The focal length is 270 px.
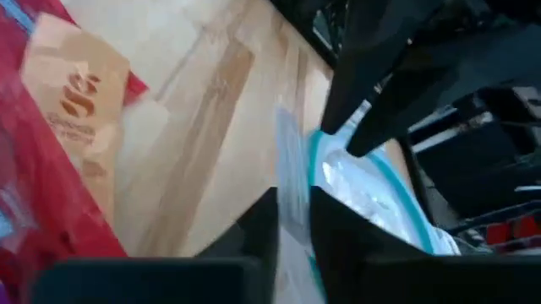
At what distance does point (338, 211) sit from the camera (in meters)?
0.081

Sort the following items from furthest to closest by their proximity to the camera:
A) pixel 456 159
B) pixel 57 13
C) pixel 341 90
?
pixel 456 159, pixel 57 13, pixel 341 90

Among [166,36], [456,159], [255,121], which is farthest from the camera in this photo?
[456,159]

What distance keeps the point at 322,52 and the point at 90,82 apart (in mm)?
438

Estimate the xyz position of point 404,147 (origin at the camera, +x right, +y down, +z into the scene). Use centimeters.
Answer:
(30.6, -1.3, 61.5)

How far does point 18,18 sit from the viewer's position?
136 mm

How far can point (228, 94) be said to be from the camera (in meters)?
0.256

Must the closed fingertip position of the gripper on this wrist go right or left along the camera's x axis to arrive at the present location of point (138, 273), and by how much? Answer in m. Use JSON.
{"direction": "left", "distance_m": 0.027}

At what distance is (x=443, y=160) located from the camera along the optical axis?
107.78 inches

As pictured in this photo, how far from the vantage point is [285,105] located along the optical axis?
326mm

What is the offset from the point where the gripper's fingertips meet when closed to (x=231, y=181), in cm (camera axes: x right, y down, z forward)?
(-3.8, 0.3, 9.8)

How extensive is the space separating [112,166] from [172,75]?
0.100 meters

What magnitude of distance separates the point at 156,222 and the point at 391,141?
0.555 m

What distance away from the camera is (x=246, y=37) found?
13.18 inches

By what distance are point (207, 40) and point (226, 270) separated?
10.79 inches

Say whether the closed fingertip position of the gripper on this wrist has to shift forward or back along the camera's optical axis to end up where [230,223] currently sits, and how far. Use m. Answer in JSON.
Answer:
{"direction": "forward", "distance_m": 0.079}

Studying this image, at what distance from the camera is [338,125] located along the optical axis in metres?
0.118

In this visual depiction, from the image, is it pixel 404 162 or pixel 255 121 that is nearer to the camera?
pixel 255 121

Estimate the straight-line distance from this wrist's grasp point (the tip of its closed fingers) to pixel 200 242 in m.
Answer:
0.084

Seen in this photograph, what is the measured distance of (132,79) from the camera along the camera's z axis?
0.181m

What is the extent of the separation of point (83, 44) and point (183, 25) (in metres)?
0.119

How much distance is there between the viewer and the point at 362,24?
0.370 feet

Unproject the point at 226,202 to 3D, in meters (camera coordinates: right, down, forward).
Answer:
(-0.029, 0.035, 0.194)

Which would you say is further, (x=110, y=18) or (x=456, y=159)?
(x=456, y=159)

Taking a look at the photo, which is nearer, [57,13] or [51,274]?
[51,274]

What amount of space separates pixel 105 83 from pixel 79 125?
33 millimetres

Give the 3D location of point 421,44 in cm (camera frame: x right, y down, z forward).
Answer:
(7.1, -5.0, 12.6)
